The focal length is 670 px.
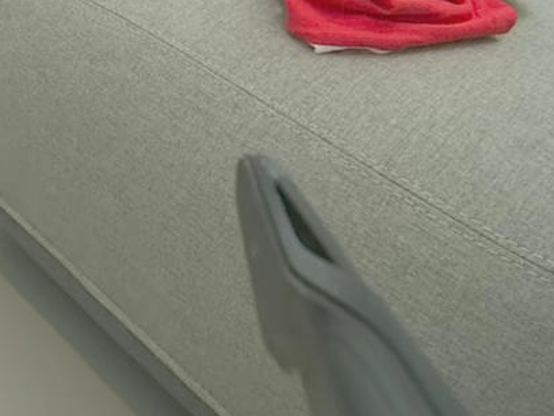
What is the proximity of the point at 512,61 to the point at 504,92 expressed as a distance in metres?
0.038

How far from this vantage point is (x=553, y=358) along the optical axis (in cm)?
36.1

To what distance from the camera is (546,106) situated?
1.391 ft

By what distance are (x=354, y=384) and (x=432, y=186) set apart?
1.021 feet

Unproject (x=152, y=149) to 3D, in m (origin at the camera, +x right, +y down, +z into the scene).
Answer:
(-0.077, -0.038, 0.423)

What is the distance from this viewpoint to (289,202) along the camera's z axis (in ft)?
0.323

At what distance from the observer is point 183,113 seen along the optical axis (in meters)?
0.412

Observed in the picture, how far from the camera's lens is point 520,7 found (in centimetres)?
51.6

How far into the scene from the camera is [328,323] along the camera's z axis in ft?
0.265

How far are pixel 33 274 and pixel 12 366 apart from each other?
0.108m

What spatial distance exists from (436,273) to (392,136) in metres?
0.076

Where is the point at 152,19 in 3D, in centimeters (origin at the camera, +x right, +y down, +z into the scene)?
(-8.0, -12.7, 43.3)

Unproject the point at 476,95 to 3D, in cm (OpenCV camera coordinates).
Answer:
(11.0, -6.6, 41.6)

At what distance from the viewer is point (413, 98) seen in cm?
40.5

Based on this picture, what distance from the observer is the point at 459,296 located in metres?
0.367

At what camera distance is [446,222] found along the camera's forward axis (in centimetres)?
37.1

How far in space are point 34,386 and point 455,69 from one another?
41.7cm
